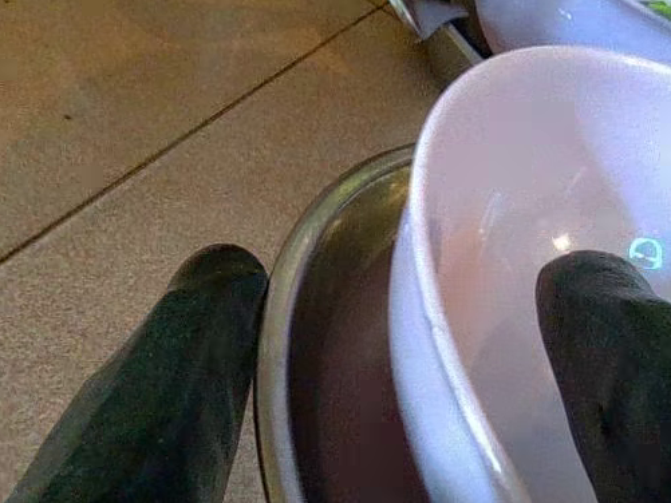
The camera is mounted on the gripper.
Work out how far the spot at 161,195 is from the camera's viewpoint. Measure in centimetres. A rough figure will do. about 15 cm
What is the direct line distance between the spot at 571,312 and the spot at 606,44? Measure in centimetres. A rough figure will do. about 12 cm
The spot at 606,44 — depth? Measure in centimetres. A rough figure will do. about 17 cm
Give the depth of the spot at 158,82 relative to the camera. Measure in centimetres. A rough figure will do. about 18 cm
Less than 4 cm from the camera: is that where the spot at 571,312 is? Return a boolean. false
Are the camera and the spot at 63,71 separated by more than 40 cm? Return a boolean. false
